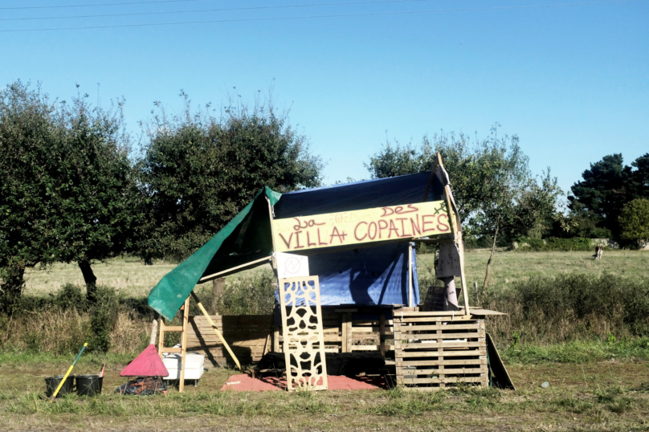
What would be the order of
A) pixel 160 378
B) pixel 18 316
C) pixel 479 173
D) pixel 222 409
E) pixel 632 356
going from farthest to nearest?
pixel 479 173 > pixel 18 316 > pixel 632 356 > pixel 160 378 > pixel 222 409

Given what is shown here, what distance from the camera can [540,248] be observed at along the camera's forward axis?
50625 mm

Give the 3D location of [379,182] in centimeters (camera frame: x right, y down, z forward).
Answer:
(91, -55, 900)

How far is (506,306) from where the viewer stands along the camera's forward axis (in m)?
12.2

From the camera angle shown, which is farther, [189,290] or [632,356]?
[632,356]

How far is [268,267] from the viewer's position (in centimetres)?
2522

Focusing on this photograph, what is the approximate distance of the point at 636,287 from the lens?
1241cm

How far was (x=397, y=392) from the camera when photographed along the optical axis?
24.2 ft

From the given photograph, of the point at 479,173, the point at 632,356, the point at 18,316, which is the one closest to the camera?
the point at 632,356

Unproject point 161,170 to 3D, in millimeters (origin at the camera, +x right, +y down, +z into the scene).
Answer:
(-3827, -1068, 12750)

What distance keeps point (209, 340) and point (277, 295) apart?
1.51 m

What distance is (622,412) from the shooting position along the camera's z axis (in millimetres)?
6148

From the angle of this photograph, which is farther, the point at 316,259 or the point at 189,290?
the point at 316,259

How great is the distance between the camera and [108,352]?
10.9m

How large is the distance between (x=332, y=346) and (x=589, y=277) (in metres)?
7.71

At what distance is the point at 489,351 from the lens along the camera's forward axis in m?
7.89

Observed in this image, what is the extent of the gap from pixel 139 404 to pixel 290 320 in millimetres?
3452

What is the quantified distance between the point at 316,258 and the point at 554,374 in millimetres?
4737

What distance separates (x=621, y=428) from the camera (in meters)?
5.48

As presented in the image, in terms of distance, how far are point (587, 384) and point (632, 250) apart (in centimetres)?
5235

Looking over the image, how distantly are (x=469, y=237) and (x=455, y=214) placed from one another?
691 centimetres

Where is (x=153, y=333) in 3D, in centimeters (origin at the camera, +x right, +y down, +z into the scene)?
(-256, 176, 809)

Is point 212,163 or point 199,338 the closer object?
point 199,338
